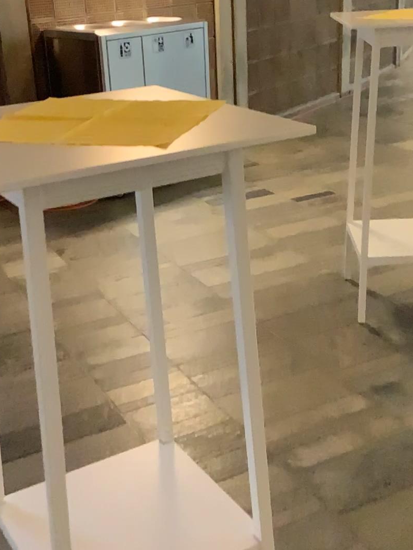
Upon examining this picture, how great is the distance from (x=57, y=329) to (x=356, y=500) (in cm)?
160

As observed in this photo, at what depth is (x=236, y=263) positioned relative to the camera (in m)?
1.56

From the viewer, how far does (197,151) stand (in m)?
1.35

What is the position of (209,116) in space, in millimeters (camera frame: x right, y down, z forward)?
(5, -295, 1528)

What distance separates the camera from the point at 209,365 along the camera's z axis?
314 cm

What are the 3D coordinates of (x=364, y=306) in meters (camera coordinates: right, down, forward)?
(0.66, 0.13, 3.45)

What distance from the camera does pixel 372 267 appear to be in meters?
3.49

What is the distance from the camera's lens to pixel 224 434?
107 inches

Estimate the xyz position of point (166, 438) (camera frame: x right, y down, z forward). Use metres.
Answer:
(-0.10, 0.41, 2.09)

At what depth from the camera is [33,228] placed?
1.29 metres

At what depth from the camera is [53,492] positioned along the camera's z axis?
4.74 feet

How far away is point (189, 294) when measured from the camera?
12.4ft

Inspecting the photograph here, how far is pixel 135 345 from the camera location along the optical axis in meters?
3.27
